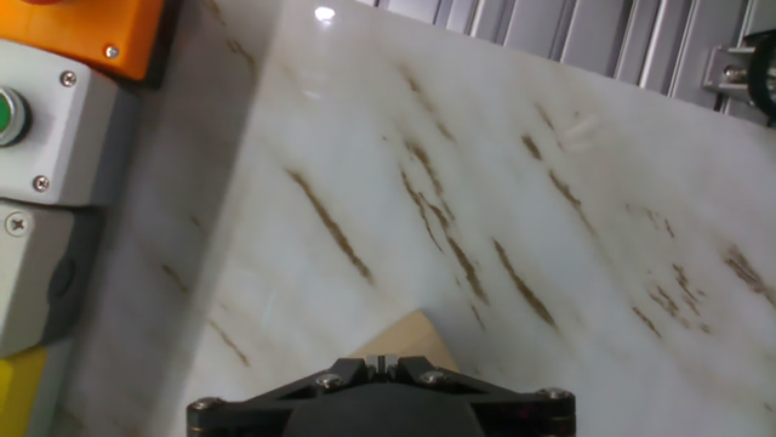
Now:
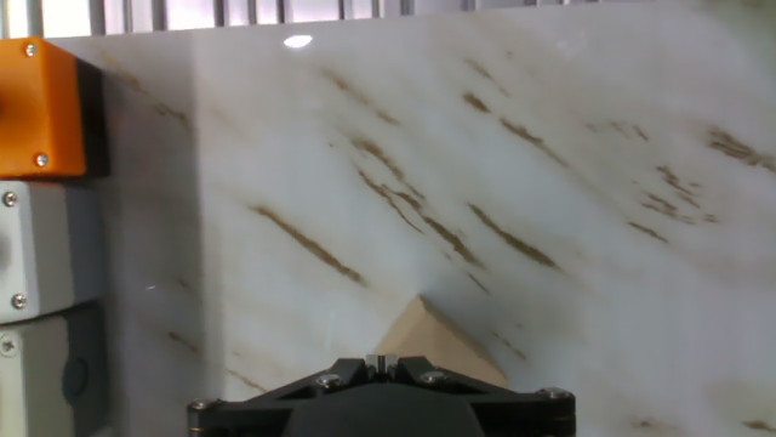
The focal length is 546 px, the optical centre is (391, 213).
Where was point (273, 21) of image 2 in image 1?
[369, 2]
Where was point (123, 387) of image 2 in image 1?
[97, 303]
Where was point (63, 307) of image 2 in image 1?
[77, 204]
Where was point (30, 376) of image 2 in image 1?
[26, 262]
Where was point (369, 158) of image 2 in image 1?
[415, 163]
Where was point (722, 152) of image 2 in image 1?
[734, 271]
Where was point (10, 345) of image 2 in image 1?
[19, 224]
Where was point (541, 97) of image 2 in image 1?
[592, 163]
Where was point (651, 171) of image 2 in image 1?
[667, 267]
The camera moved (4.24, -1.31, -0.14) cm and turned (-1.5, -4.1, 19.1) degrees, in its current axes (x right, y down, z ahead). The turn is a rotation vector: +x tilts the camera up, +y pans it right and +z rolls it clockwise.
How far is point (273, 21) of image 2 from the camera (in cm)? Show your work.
Same point in image 1: (369, 2)
Lens distortion: small
Corrected for the turn = (369, 2) rotated by (1.5, 4.1, -19.1) degrees = (337, -1)
Shift in x = 337 - 273 = 64 px
Pixels from centre = 337 - 391 = -54 px
Depth = (focal length * move right - pixels from centre * move ahead) / shift = (546 * 4.24 - (-54) * (-0.14)) / 64 = (2315.04 - 7.56) / 64 = 2307.48 / 64 = 36.1 cm
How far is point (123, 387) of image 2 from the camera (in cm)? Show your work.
Same point in image 1: (97, 303)
Lens distortion: small
Corrected for the turn = (97, 303) rotated by (1.5, 4.1, -19.1) degrees = (187, 367)
Shift in x = 187 - 123 = 64 px
Pixels from centre = 187 - 391 = -204 px
Depth = (focal length * move right - pixels from centre * move ahead) / shift = (546 * 4.24 - (-204) * (-0.14)) / 64 = (2315.04 - 28.56) / 64 = 2286.48 / 64 = 35.7 cm
